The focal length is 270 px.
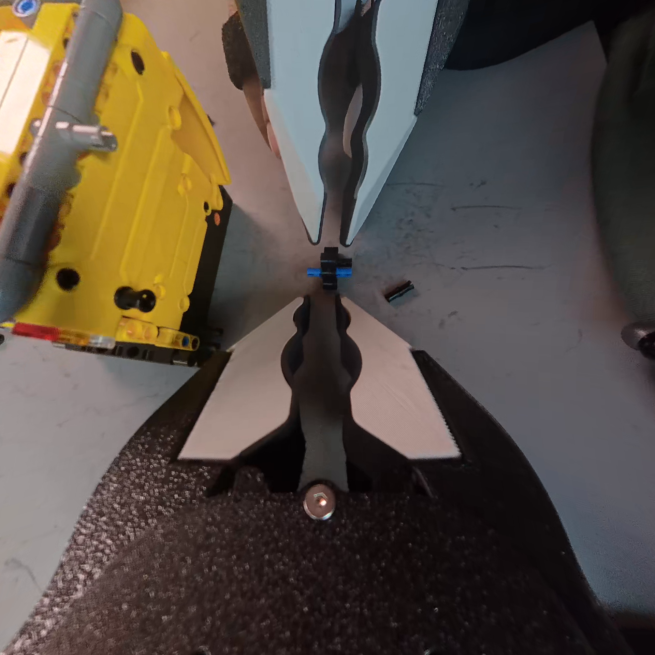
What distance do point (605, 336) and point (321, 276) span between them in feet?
0.485

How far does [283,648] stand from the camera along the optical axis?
37 millimetres

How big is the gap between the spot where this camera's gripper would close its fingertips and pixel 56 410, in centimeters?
16.6

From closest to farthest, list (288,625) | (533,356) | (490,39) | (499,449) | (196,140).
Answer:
1. (288,625)
2. (499,449)
3. (196,140)
4. (533,356)
5. (490,39)

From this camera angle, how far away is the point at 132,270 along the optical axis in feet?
0.278

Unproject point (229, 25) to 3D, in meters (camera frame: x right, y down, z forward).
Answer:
(-0.043, -0.133, 0.121)

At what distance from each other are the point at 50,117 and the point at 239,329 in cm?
10.8

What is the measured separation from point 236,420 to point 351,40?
0.583 ft

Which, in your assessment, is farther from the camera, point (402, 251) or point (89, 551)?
point (402, 251)

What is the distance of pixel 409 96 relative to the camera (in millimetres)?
119

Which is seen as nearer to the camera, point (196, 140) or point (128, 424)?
point (196, 140)

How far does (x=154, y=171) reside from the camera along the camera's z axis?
8.8 cm

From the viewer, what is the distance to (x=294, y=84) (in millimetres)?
108

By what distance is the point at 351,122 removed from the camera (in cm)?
15.6

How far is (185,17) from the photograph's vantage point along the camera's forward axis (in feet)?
0.677

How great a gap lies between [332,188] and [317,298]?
7.1 cm

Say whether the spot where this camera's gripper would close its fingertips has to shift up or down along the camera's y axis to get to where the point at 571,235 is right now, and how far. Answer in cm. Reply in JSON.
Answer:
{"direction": "up", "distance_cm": 3.6}

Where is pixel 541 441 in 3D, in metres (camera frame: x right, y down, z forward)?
(0.104, 0.055, 0.133)

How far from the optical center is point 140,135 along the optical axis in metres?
0.081

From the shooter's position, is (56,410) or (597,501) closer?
(597,501)

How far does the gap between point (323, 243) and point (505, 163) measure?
118 millimetres

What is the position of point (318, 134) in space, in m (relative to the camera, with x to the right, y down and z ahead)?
(-0.004, -0.082, 0.117)

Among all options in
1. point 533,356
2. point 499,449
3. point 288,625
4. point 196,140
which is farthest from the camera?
point 533,356

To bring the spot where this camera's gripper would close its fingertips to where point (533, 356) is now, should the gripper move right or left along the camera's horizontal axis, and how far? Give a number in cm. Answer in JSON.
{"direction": "right", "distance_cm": 10.6}

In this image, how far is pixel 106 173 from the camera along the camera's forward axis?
0.073 meters

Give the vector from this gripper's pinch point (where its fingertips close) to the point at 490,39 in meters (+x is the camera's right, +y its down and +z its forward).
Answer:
(0.098, -0.159, 0.012)

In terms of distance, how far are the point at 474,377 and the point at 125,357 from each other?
17.4 centimetres
